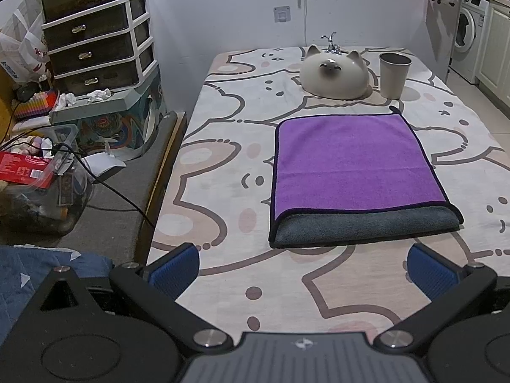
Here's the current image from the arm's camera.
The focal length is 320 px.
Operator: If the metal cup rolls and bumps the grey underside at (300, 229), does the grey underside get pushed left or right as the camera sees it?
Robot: left
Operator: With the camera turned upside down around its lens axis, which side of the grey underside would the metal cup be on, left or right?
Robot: left
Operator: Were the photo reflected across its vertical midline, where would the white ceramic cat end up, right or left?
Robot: left
